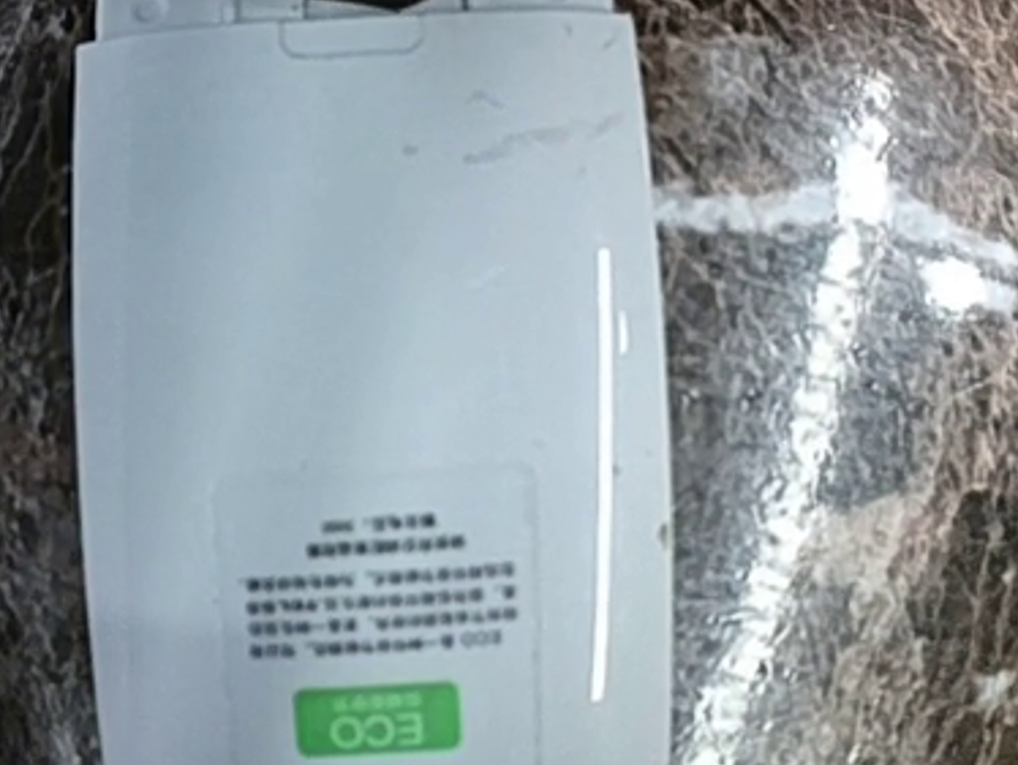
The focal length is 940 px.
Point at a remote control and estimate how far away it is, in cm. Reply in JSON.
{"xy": [357, 510], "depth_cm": 8.0}
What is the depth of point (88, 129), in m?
0.08
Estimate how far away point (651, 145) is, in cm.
9.8
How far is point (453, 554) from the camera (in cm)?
8.0
